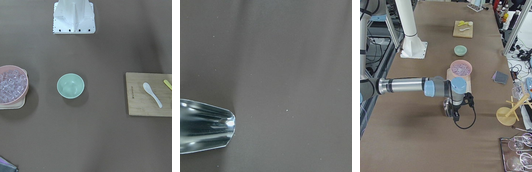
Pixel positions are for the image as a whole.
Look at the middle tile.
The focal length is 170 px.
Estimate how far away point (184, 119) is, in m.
0.30
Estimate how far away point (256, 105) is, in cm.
33.5
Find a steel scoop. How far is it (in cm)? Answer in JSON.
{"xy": [192, 126], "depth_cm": 30.9}
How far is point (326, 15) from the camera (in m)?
0.33
